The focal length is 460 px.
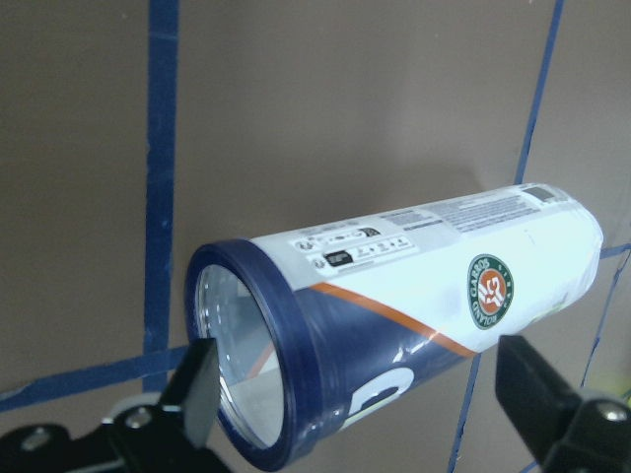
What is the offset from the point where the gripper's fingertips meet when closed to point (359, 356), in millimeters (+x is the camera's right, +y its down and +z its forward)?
(-1, -2, -21)

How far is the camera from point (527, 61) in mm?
276

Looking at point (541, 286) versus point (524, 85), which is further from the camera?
point (524, 85)

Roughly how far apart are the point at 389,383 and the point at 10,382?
0.408 feet

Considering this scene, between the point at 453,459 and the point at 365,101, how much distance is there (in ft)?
1.00

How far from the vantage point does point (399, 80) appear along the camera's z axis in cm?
21.7

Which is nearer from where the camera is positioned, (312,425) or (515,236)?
(312,425)

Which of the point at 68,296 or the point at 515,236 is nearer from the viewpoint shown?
the point at 68,296

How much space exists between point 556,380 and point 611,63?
321 mm

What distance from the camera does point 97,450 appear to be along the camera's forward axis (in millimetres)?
96

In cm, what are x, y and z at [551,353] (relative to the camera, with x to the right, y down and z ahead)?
(21.7, 11.3, 43.9)

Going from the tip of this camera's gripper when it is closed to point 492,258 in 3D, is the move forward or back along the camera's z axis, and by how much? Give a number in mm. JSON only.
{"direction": "forward", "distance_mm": 26}

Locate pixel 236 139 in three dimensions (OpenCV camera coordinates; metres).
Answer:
(-0.033, -0.036, 0.174)

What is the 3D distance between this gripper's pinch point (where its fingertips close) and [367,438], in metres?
0.16

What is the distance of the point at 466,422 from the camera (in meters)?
0.37

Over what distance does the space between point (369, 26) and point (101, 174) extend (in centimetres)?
12.5

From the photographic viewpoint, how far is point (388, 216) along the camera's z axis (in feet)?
0.60

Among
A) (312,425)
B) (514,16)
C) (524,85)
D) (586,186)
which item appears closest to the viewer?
(312,425)

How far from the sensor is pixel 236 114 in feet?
0.56

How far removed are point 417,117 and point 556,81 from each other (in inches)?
5.27

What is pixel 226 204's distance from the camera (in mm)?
180

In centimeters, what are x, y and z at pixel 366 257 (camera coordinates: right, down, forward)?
(1.4, 0.8, 15.4)

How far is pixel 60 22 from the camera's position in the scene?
13.1 cm

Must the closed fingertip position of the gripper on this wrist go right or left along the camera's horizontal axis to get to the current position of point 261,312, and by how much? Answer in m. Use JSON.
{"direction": "left", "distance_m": 0.029}

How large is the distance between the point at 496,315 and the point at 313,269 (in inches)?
3.33

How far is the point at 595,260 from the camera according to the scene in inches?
9.50

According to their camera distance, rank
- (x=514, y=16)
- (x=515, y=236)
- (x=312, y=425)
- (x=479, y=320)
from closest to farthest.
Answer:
(x=312, y=425) < (x=479, y=320) < (x=515, y=236) < (x=514, y=16)
